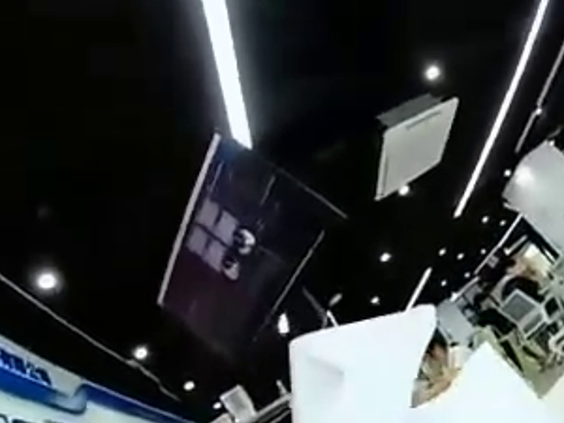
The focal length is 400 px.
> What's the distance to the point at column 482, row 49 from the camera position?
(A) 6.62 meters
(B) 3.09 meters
B
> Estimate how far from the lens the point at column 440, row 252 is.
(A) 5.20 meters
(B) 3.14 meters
A
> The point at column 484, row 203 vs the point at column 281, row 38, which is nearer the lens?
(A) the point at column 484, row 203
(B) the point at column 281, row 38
B
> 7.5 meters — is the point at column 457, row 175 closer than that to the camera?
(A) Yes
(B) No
A
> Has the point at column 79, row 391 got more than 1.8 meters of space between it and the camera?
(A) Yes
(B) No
A
